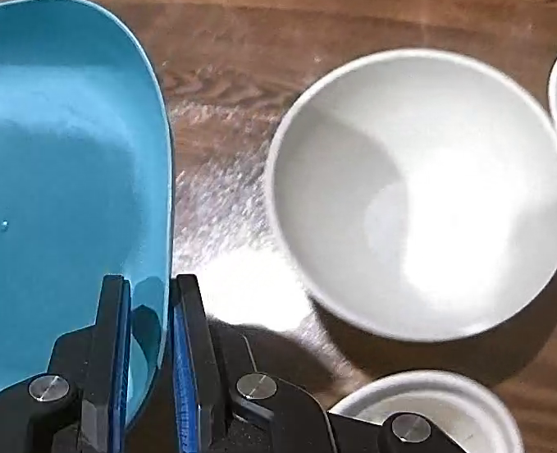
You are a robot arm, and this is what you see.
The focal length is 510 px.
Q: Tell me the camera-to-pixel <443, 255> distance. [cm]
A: 25.0cm
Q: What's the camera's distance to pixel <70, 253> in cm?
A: 13.4cm
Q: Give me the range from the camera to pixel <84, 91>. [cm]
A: 14.2cm
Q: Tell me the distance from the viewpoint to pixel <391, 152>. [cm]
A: 26.3cm
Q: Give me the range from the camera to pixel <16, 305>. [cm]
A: 13.3cm
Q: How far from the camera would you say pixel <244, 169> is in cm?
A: 29.5cm
